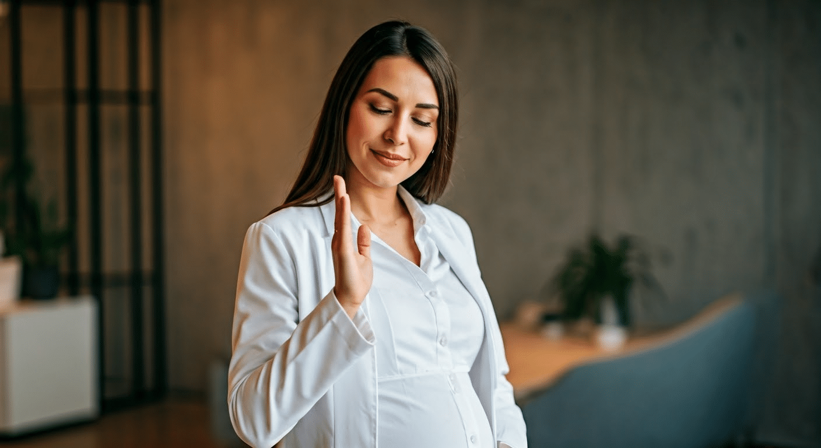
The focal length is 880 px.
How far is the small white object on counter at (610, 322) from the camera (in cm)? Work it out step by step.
Opposite edges: (601, 299), (620, 348)
Real span: about 24.2 cm
Span in the image = sqrt((620 - 601)^2 + (348 - 299)^2) = 53 px
Depth = focal length * real span / span in the image = 880 * 24.2 / 53 = 401.8 cm
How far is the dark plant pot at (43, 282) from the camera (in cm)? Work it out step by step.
Opposite edges: (23, 282), (59, 282)
Real span: about 21.0 cm
Span in the image = 59 - 23 = 36 px
Depth = focal length * real span / span in the image = 880 * 21.0 / 36 = 513.3 cm
